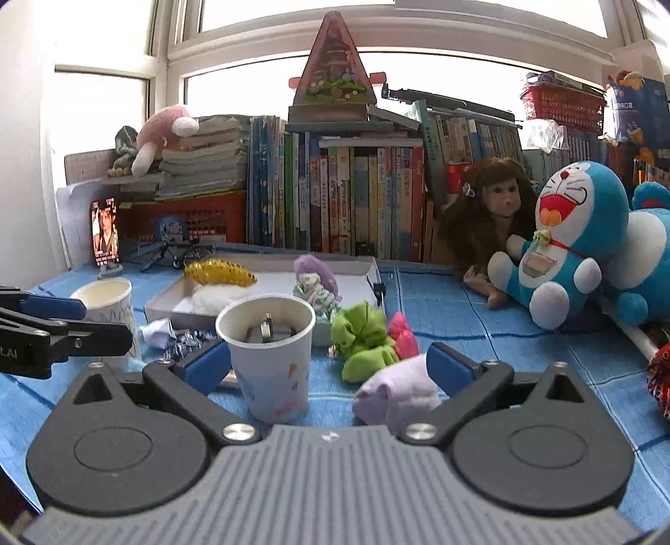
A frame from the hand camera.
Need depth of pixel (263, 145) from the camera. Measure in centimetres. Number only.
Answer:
57.2
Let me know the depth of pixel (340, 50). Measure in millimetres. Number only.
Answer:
578
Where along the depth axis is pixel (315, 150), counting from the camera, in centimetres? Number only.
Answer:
59.1
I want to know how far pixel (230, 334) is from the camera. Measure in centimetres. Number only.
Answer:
23.1
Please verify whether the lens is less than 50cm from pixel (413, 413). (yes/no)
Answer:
Yes
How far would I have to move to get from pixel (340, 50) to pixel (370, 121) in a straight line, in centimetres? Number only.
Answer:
20.9
